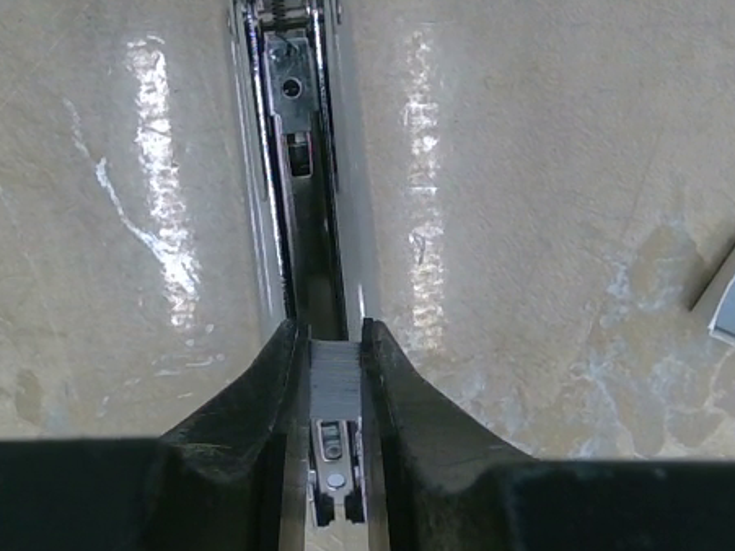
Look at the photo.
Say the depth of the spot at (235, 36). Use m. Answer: Approx. 0.159 m.
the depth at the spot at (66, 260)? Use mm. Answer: Approx. 181 mm.
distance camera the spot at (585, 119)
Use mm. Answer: Approx. 179 mm.
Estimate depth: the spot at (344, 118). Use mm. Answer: Approx. 169 mm.
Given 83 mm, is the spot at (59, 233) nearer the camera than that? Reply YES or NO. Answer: NO.
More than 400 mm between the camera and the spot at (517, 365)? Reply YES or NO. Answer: NO.
